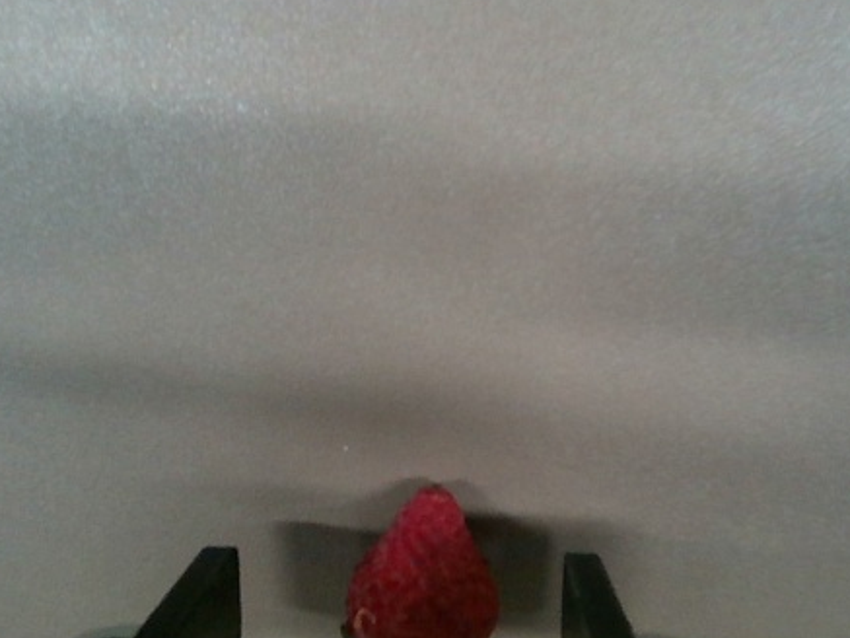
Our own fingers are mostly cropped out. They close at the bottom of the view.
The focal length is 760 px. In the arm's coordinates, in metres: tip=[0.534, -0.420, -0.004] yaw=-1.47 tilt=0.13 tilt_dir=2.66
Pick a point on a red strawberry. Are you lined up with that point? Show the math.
Red strawberry: pixel (423, 598)
Spot straight below the gripper: (400, 610)
Offset right in the picture ≈ 0.008 m
Offset up in the picture ≈ 0.015 m
Picture right, in the arm's axes = (cos(yaw), sin(yaw)) = (cos(-1.47), sin(-1.47)) = (0.101, -0.995)
Picture up, in the arm's axes = (-sin(yaw), cos(yaw)) = (0.995, 0.101)
Move = offset right * picture right + offset up * picture up = 0.008 * (0.101, -0.995) + 0.015 * (0.995, 0.101) = (0.016, -0.006) m
Target = tip + move = (0.534, -0.420) + (0.016, -0.006) = (0.550, -0.426) m
Distance to move = sqrt(0.016^2 + (-0.006)^2) = 0.017 m
Lined up (within 0.02 m)? 0.017 < 0.02, so yes
